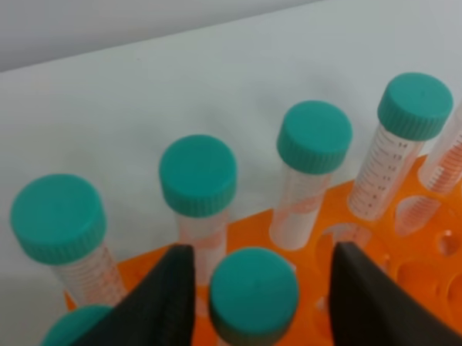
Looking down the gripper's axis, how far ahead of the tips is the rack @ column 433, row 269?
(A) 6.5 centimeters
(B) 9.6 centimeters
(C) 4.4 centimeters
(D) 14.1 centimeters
(A)
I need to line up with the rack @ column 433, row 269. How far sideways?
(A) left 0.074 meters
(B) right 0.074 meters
(B)
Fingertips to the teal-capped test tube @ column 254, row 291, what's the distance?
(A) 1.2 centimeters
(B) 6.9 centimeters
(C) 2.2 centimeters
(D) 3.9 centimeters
(C)
